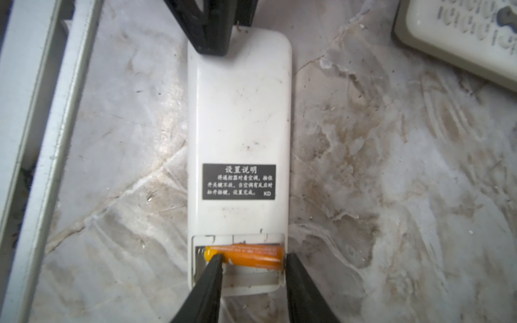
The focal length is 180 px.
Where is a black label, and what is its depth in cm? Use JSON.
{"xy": [230, 181], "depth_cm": 9.2}
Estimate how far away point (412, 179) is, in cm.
12.4
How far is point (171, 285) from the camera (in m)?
0.106
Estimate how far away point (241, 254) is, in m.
0.092
